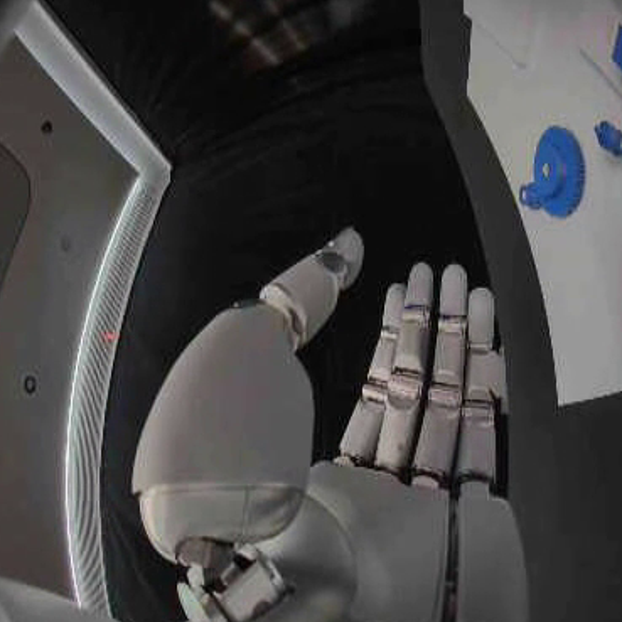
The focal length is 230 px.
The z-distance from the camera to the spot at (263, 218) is 97.3 cm.
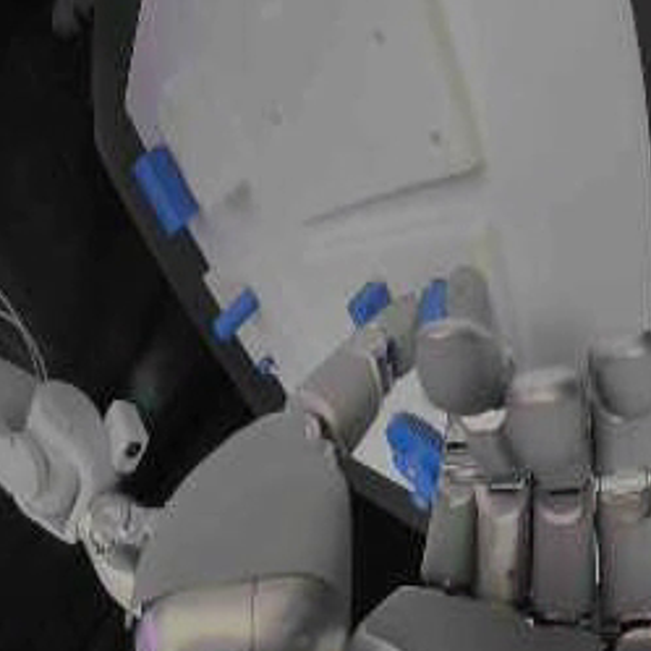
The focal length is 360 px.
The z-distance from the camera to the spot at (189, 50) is 18.1 cm.
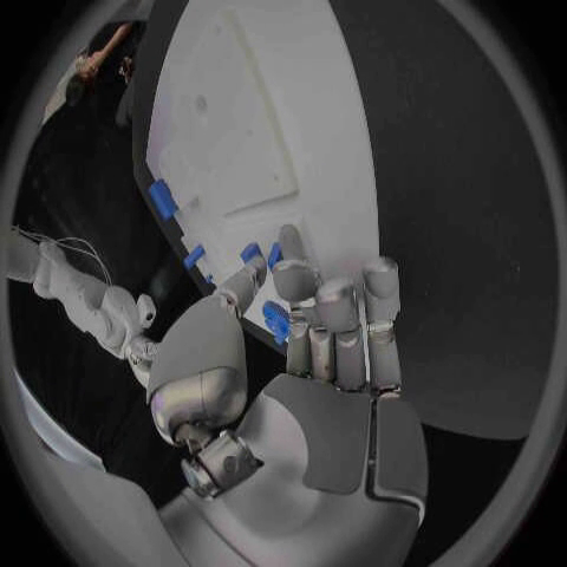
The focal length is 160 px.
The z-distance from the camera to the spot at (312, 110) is 6.7 cm.
